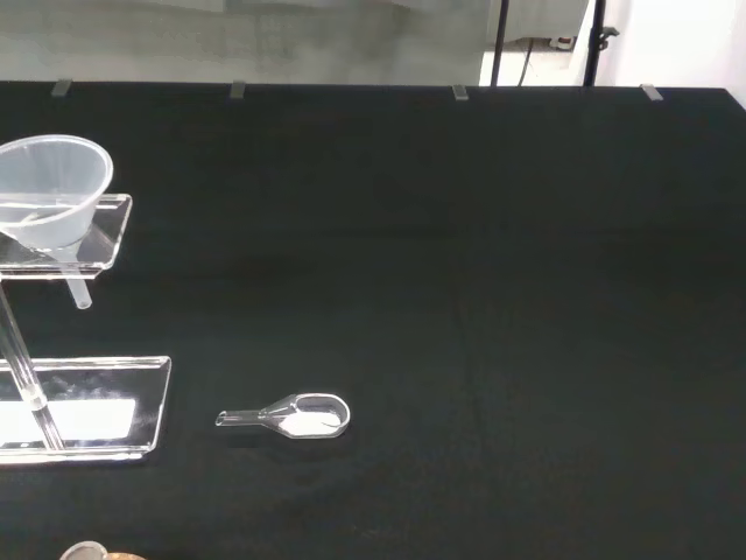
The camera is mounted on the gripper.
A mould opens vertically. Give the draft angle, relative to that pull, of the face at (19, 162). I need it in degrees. 20°.
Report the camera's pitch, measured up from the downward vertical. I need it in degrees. 47°.
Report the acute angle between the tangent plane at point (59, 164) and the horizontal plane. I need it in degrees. 70°.
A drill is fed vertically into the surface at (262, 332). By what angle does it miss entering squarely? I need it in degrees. 0°.
